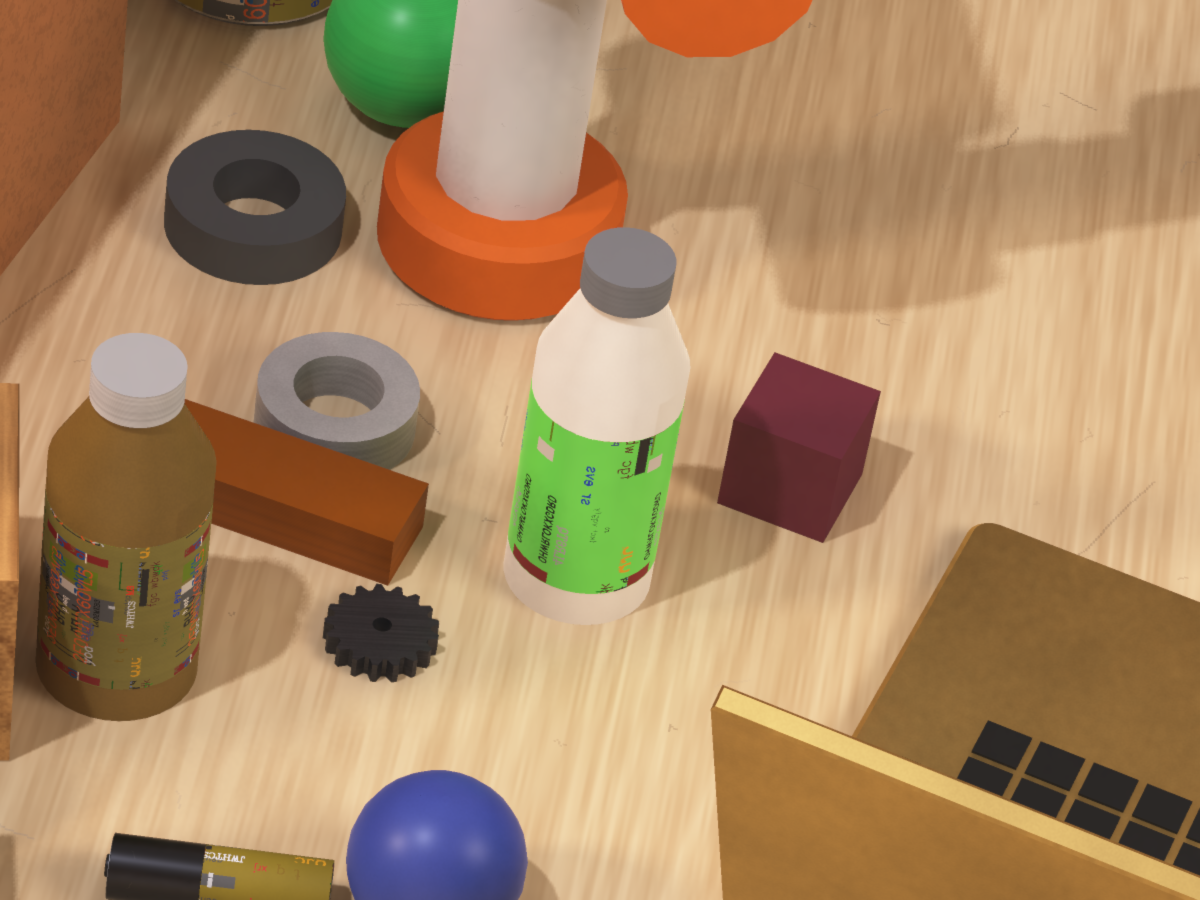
3D distance between the surface at (x=71, y=683) and the block near (x=798, y=447) (centimeters) = 27
the bottle near (x=600, y=437) depth (centimeters) = 150
camera depth of the surface at (x=517, y=793) (centimeters) = 150
the surface at (x=383, y=137) ↔ the bottle near (x=600, y=437) distance (centimeters) = 28
depth reading for the block near (x=798, y=447) (centimeters) = 158
3D dist the surface at (x=852, y=725) to the surface at (x=114, y=375) (centimeters) = 29
nearest pick (the surface at (x=382, y=42), the surface at (x=199, y=883)) = surface at (x=199, y=883)
range offset the surface at (x=383, y=137) behind the surface at (x=114, y=375) (centimeters) = 31
